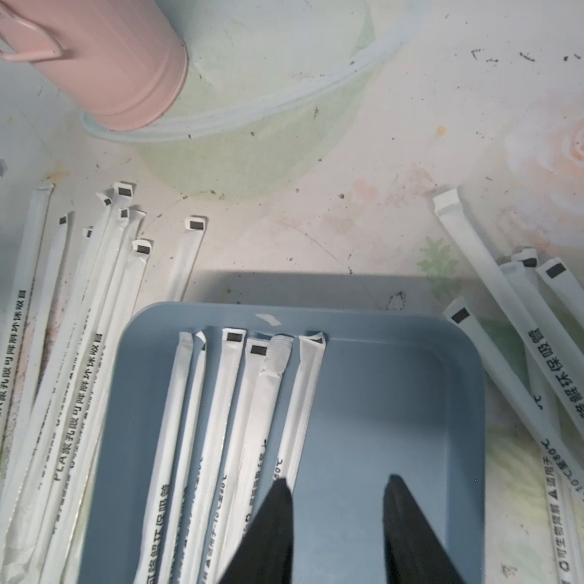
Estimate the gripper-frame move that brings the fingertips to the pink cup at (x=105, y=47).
Shift 14 centimetres to the left, 13 centimetres up and 19 centimetres forward.

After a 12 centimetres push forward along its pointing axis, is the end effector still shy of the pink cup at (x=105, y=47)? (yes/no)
yes

